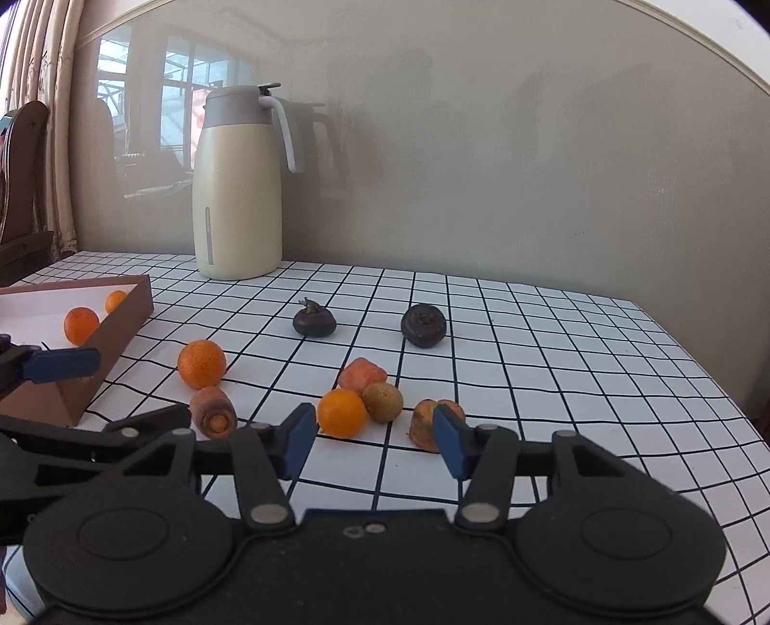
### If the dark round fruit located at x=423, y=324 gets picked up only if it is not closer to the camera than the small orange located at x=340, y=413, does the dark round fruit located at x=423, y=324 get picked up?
yes

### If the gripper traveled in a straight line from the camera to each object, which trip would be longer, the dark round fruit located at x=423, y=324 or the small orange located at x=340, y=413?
the dark round fruit

